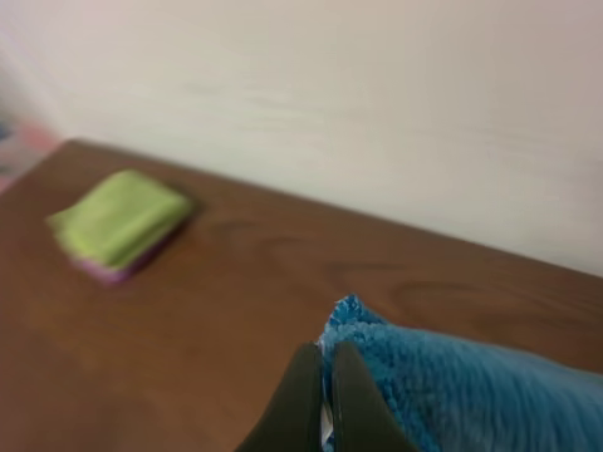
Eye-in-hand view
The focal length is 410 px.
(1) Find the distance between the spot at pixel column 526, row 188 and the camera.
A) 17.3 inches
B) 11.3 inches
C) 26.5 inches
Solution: A
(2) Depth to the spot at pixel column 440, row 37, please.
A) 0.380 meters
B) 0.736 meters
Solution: A
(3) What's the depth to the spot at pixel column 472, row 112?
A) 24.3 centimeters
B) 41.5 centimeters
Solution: B
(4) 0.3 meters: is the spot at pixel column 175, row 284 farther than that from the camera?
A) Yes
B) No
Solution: A
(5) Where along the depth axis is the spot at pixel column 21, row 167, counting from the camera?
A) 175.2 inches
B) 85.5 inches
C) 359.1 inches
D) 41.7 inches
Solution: D
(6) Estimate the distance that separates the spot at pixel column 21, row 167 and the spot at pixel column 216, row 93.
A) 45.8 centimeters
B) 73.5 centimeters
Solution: B
